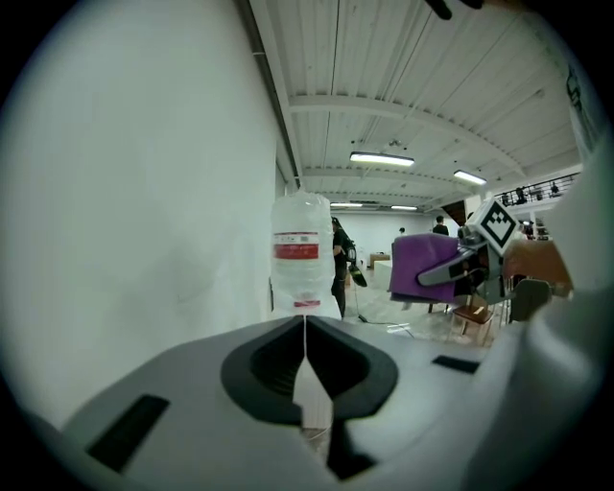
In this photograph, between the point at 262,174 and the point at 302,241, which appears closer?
the point at 302,241

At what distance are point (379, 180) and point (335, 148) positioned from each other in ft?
5.63

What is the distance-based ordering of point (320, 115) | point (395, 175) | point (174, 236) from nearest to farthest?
point (174, 236) < point (320, 115) < point (395, 175)

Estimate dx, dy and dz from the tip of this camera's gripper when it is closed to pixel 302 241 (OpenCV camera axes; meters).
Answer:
(-0.021, -0.067, 0.402)

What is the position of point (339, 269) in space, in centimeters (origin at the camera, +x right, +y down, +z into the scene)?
(44.7, 34.1, 193.2)

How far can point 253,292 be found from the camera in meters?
0.94

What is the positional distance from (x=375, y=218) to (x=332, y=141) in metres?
2.89

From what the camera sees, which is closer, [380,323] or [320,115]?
[320,115]

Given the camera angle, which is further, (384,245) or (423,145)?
(384,245)

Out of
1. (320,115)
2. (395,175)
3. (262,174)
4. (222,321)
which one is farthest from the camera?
(395,175)

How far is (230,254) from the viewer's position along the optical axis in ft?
2.25

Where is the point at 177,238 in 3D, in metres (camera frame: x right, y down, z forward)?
(-0.405, -0.021, 0.368)

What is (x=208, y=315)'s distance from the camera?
1.577 ft

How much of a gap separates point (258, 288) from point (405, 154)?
3.33 metres

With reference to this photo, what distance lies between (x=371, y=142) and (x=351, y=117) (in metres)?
0.69

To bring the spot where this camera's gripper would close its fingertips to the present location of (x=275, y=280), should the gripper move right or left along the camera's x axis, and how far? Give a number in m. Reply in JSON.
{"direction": "left", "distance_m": 0.132}

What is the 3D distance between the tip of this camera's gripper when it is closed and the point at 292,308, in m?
0.48

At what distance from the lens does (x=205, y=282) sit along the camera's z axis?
49.0 cm

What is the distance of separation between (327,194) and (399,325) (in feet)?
11.89

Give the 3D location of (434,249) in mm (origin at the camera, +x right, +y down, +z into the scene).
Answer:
(215, 8, 198)

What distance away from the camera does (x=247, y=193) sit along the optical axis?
88.1 cm

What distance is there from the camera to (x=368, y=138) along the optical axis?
194.9 cm

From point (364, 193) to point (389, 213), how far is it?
43.36 inches

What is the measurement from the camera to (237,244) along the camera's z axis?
757 millimetres

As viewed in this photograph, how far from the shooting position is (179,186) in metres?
0.36

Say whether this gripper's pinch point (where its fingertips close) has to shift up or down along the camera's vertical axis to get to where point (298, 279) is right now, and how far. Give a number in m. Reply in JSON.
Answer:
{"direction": "down", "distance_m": 0.074}

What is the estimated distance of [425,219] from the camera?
4271mm
